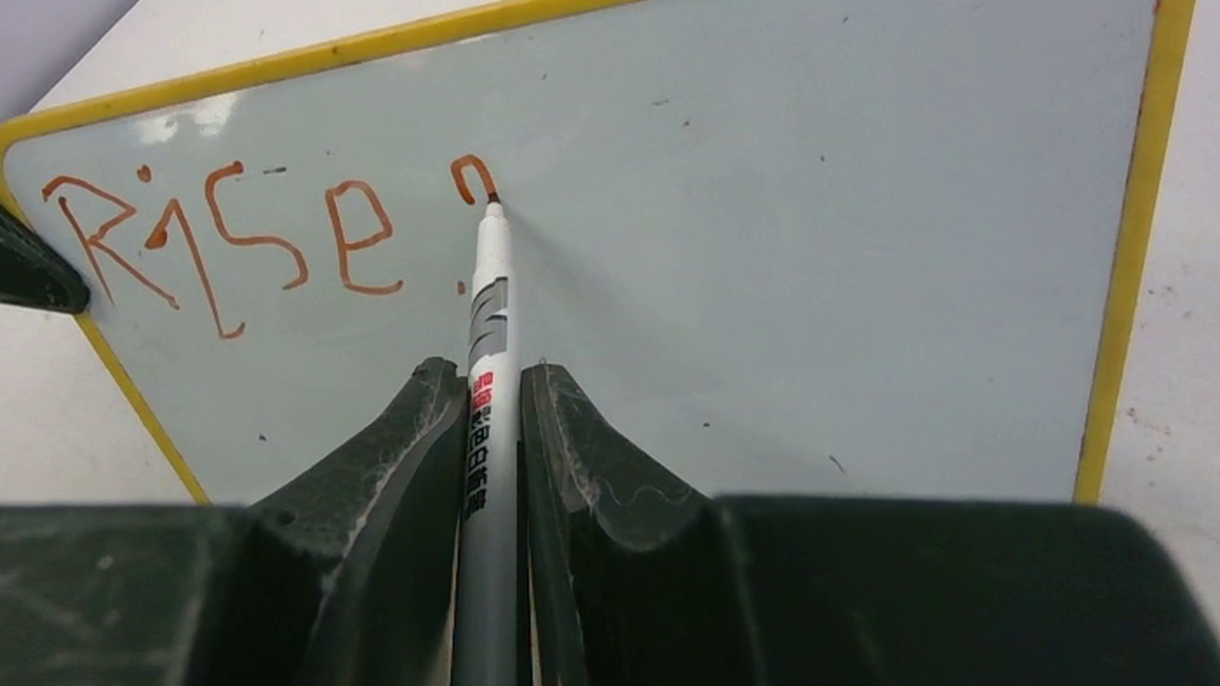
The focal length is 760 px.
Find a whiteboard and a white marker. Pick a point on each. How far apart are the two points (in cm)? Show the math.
Whiteboard: at (815, 133), depth: about 17.1 cm
White marker: at (486, 594), depth: about 9.8 cm
Gap across the image: about 10.4 cm
Depth gap = 17.1 - 9.8 = 7.3 cm
Straight-line distance = sqrt(gap across the image^2 + depth gap^2) = sqrt(10.4^2 + 7.3^2) = 12.7 cm
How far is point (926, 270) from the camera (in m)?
0.182
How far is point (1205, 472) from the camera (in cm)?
25.5
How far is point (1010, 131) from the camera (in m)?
0.162
